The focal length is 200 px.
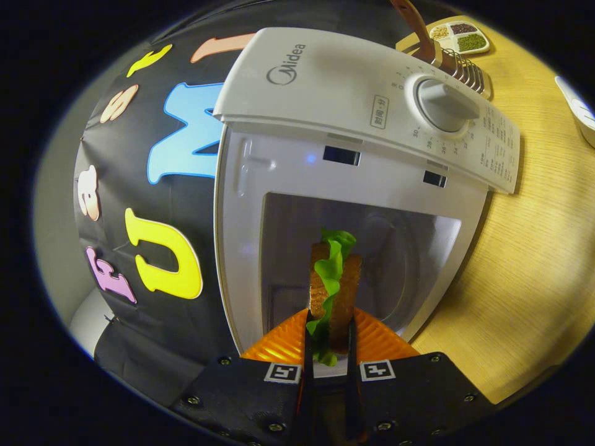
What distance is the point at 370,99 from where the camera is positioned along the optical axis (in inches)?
2.83

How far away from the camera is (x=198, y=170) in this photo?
45.2cm

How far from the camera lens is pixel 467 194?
0.401 feet

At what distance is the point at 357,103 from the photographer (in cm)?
7.3

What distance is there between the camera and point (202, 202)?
0.474 m

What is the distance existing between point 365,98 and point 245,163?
74 millimetres

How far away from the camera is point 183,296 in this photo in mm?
546

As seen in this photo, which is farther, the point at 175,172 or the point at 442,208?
the point at 175,172

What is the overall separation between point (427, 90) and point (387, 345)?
15.1cm

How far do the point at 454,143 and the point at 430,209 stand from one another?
0.214 ft

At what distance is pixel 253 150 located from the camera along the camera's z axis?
4.09 inches

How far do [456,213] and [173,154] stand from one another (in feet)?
1.974

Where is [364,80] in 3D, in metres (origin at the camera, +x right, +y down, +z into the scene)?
(0.028, -0.078, 0.068)

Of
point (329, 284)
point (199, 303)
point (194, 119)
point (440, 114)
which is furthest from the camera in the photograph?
point (199, 303)

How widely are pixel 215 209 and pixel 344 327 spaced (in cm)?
11.5

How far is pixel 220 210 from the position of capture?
0.117m

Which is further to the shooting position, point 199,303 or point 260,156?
point 199,303

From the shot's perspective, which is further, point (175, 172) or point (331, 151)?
point (175, 172)

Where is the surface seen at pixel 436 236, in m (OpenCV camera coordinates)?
(0.143, 0.016, 0.171)

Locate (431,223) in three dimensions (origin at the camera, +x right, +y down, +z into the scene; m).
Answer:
(0.140, 0.000, 0.176)

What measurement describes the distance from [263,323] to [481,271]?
0.234 m

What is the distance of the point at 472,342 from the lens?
11.7 centimetres

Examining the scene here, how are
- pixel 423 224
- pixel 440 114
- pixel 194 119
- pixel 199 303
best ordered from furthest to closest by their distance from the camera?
pixel 199 303, pixel 194 119, pixel 423 224, pixel 440 114
